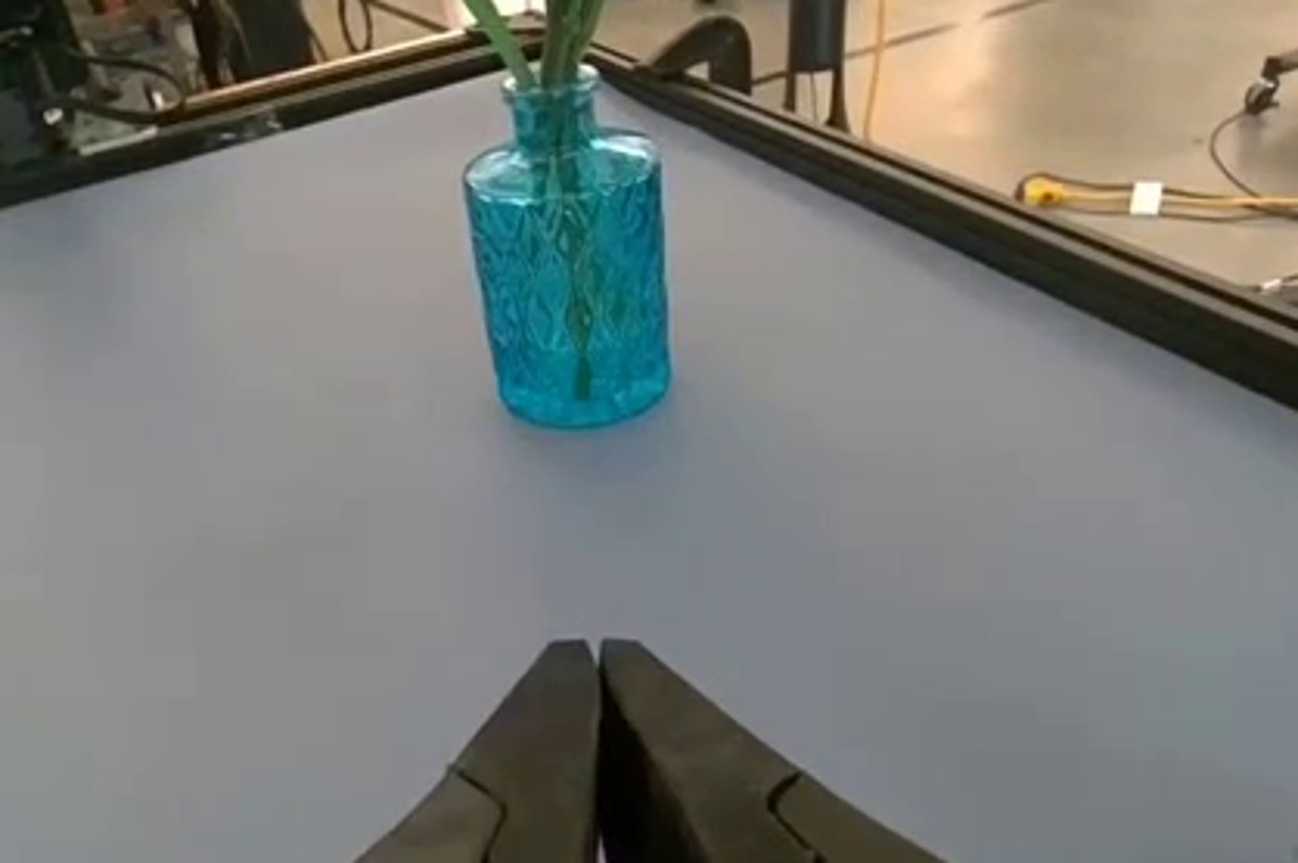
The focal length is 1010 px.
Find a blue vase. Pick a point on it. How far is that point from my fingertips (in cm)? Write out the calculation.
Where the fingertips would meet: at (607, 688), depth: about 10.9 cm
Blue vase: at (563, 187), depth: about 31.6 cm
Ahead = object depth - fingertip depth = 31.6 - 10.9 = 20.7 cm
Right of the fingertips: about 0.6 cm
Down from the fingertips: about -12.1 cm
Total distance = sqrt(ahead^2 + right^2 + down^2) = sqrt(20.7^2 + 0.6^2 + (-12.1)^2) = 24.0 cm
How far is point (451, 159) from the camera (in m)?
0.599
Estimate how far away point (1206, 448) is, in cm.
30.3
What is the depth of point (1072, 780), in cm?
22.1
